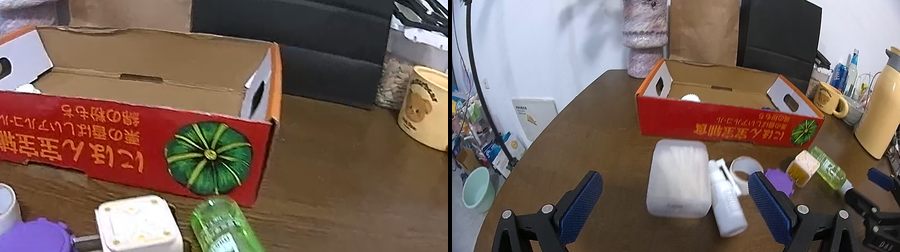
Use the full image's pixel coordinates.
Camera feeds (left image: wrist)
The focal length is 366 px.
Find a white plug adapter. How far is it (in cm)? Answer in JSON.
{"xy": [137, 241], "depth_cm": 18.5}
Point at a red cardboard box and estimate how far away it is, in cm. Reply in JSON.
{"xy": [96, 139], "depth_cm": 25.5}
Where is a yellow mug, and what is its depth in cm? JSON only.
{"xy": [440, 115], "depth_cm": 33.7}
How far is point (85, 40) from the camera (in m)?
0.445
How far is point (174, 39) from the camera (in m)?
0.417
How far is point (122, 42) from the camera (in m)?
0.436
